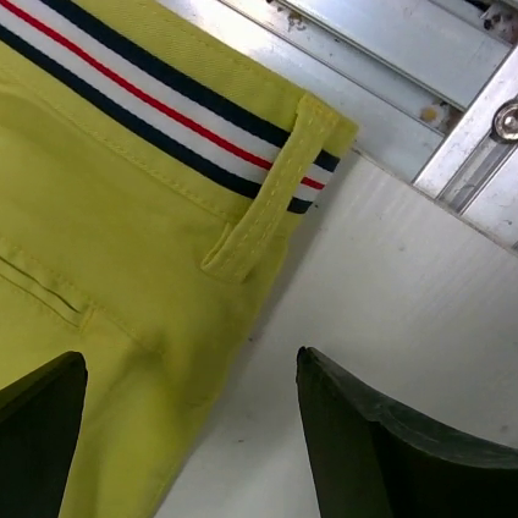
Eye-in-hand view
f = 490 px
Query: To set a sponge in the opposite half of the image from the part of the yellow cloth located at <109, 253>, should the robot put it in the right or left half?
Result: Right
Query: Suppose a toy car drives from the yellow cloth located at <109, 253> straight to the photo's right side. Does it have to cross the middle of the photo?
Result: Yes
